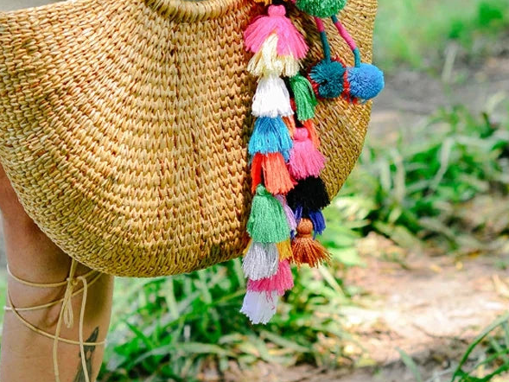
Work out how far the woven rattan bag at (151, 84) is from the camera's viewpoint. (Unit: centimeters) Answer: 157.8 centimeters
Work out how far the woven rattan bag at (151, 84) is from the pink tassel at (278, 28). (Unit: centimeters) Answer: 15.0 centimeters
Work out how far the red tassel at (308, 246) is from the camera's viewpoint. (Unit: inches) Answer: 65.9 inches
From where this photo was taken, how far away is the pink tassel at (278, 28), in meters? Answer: 1.624 meters
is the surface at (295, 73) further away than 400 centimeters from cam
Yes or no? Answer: no
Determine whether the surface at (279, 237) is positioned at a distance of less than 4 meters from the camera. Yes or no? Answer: yes
